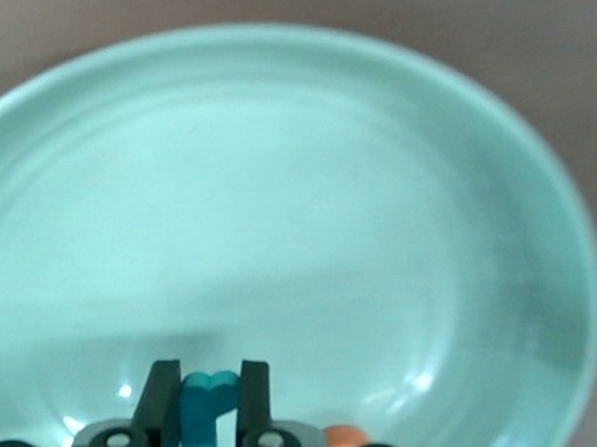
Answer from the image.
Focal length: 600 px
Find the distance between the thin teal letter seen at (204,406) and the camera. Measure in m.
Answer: I'd estimate 0.147 m.
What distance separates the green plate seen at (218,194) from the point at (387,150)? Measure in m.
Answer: Around 0.045 m.
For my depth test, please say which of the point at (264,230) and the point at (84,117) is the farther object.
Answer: The farther one is the point at (264,230).
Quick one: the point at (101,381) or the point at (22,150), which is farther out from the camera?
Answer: It would be the point at (101,381).
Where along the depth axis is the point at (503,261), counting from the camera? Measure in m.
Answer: It's about 0.170 m away.
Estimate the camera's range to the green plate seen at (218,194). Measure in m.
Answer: Close to 0.154 m.
